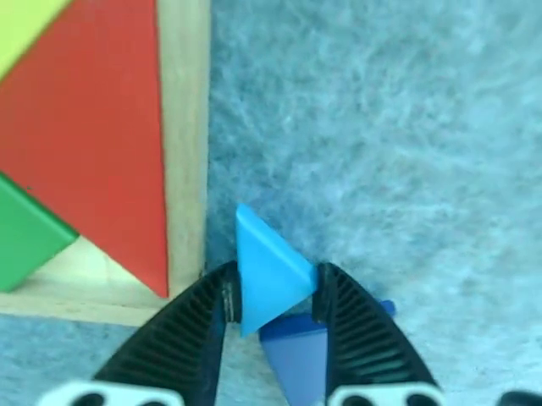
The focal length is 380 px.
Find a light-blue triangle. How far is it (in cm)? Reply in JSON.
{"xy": [277, 277], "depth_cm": 11.3}
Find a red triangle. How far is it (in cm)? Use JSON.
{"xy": [81, 137], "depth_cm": 9.5}
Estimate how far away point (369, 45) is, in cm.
9.2
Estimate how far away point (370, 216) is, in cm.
11.6
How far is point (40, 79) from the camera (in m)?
0.088
